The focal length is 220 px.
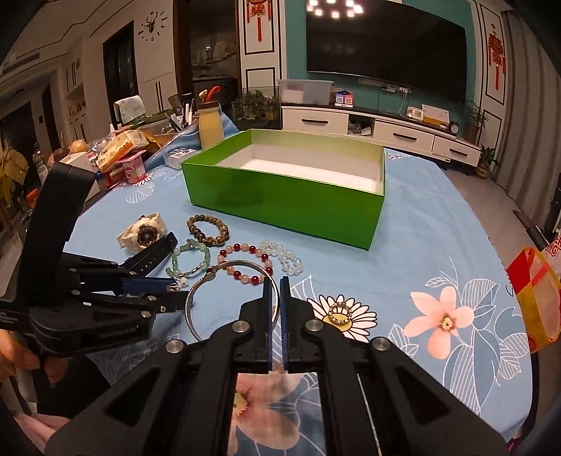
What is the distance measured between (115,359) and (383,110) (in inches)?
94.07

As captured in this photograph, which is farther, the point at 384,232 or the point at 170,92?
the point at 170,92

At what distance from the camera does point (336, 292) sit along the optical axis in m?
0.20

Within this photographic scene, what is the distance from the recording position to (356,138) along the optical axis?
171.6 cm

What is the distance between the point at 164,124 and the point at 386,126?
174.3 centimetres

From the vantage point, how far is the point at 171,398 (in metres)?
0.04

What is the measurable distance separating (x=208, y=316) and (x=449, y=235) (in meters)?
0.34

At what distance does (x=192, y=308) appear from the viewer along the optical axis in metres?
0.19

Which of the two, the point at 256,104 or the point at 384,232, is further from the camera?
the point at 256,104

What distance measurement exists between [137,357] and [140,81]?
349.7cm

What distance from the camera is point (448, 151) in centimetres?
145.5

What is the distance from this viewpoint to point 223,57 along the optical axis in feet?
9.96

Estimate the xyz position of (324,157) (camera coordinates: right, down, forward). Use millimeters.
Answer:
(91, -137, 396)

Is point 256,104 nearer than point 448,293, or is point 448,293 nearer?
point 448,293

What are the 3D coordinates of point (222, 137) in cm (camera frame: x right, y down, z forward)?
(-15.5, -25.7, 55.8)

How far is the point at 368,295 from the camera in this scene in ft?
0.63

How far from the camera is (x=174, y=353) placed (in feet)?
0.20
